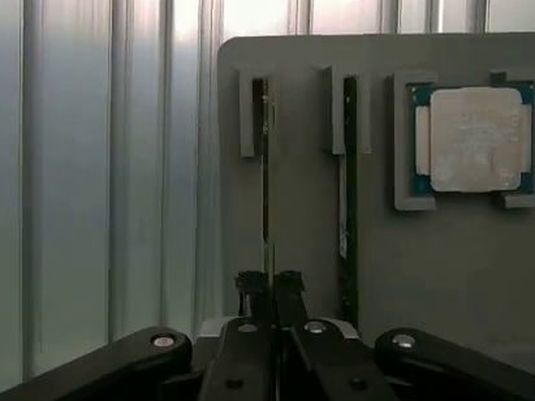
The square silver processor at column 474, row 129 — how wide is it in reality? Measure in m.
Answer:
About 0.048 meters, judging by the image.
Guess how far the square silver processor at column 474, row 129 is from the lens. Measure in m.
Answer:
It's about 0.208 meters away.
